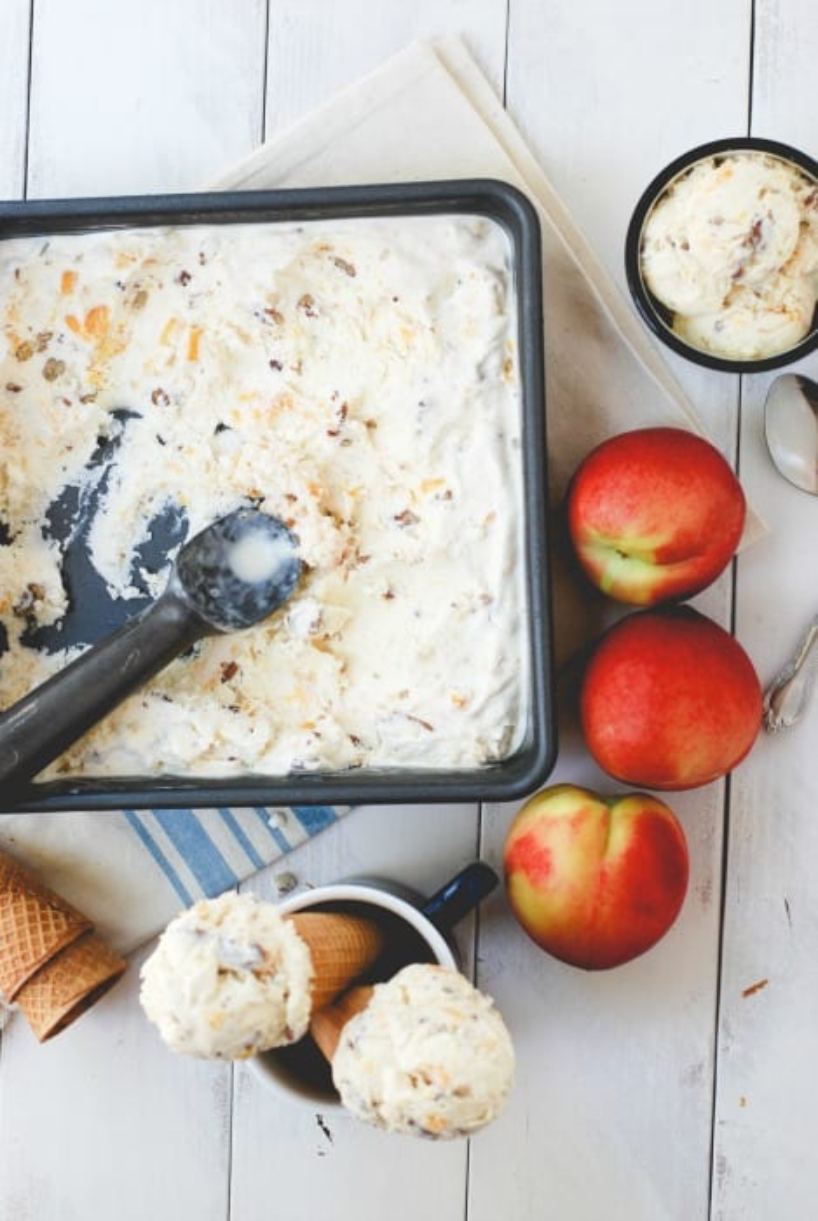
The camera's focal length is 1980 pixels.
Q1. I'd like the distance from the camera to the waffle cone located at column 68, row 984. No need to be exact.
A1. 81 centimetres

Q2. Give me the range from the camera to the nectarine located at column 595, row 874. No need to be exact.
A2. 78 centimetres

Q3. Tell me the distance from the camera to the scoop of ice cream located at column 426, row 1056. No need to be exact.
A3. 67 centimetres

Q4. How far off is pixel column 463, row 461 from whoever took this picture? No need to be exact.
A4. 78 centimetres

